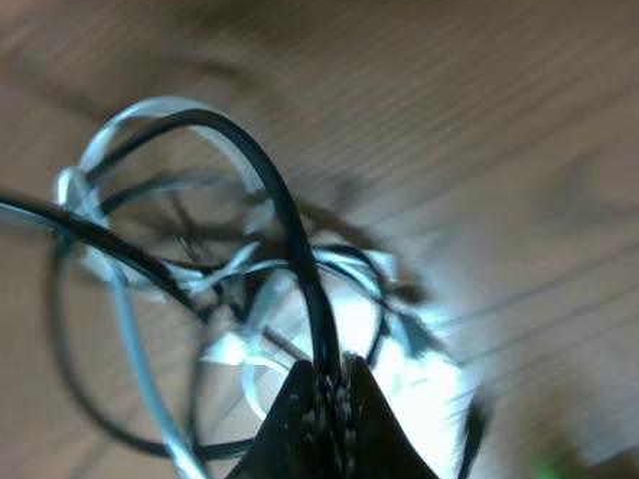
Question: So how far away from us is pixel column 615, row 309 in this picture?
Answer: Roughly 0.237m.

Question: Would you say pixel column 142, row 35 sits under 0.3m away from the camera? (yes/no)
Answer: Yes.

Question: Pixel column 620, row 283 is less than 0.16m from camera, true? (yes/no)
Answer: No.

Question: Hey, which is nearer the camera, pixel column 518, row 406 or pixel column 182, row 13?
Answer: Pixel column 182, row 13.

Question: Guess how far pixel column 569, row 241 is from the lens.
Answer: Roughly 0.228m.

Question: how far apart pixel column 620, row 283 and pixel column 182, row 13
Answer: Roughly 0.246m.

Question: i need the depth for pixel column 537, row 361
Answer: Roughly 0.245m.

